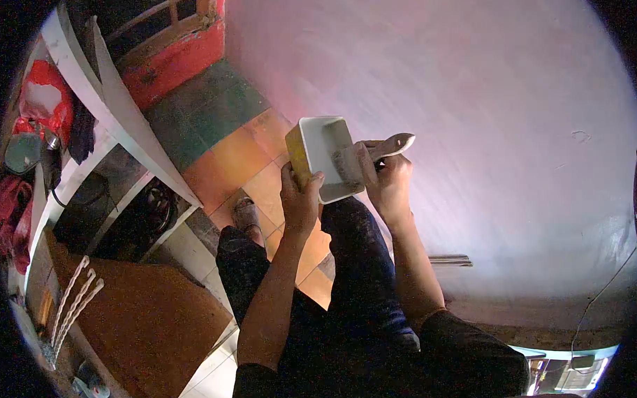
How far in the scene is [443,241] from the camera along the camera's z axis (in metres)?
0.756

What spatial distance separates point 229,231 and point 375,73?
561 millimetres

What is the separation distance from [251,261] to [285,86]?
0.780 m

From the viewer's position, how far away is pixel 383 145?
299 mm

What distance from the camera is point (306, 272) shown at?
3.060 ft

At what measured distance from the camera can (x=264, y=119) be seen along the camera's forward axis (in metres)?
1.025

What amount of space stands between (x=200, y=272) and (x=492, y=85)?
120.9 centimetres

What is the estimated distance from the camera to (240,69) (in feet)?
3.128

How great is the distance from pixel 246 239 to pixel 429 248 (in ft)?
2.577

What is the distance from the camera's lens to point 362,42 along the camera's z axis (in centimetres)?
47.9

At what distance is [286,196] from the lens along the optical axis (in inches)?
14.77

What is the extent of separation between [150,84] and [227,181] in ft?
2.428

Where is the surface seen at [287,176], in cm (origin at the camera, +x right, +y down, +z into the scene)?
(-5.5, -3.9, 37.9)

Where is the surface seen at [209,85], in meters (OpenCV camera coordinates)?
(-0.580, -0.597, 0.914)

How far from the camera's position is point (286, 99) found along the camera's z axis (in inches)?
36.12

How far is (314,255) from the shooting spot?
0.999 metres

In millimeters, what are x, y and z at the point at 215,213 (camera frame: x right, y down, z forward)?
(-447, 63, 861)

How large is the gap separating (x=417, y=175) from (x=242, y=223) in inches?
27.48
